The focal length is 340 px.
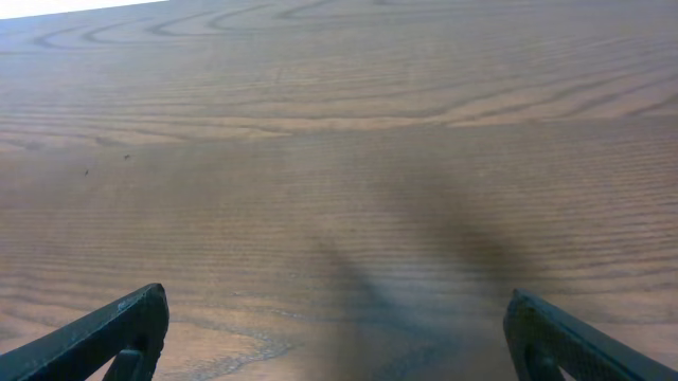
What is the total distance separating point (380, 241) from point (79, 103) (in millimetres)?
393

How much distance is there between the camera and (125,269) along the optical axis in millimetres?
248

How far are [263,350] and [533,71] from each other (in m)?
0.340

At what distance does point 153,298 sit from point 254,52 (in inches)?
15.32

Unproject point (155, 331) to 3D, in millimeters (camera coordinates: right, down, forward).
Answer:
(-47, 38, 89)

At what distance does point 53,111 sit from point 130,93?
91mm

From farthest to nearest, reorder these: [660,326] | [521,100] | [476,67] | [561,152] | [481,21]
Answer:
[481,21] → [476,67] → [521,100] → [561,152] → [660,326]

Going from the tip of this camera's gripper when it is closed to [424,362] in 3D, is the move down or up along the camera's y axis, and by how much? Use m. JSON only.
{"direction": "down", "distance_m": 0.060}

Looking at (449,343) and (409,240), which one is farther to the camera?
(409,240)

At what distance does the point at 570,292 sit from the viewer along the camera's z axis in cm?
20.0

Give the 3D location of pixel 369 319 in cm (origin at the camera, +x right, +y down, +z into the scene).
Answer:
(2.0, 7.8, 20.5)

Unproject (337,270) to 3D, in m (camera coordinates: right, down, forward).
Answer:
(0.001, 0.054, 0.227)

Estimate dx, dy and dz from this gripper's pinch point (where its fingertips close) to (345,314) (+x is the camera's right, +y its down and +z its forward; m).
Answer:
(0.006, 0.042, 0.114)

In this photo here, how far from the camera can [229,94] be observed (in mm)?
370

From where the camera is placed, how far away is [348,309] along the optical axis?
0.210 m

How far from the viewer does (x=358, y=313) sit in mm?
208

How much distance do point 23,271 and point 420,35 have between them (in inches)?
17.14

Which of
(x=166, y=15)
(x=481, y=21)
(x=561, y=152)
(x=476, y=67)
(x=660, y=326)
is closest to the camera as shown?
(x=660, y=326)

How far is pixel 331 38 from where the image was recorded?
1.370ft

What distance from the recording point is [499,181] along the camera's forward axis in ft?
0.839

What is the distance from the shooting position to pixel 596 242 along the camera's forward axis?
0.710ft

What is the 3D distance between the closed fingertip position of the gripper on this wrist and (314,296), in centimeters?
12.9

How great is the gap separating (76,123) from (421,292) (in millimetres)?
397

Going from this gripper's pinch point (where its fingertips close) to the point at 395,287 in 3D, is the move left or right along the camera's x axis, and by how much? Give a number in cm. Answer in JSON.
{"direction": "right", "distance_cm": 3.8}

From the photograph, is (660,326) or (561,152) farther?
(561,152)

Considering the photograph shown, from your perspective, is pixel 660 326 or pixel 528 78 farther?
pixel 528 78

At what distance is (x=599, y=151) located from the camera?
0.261m
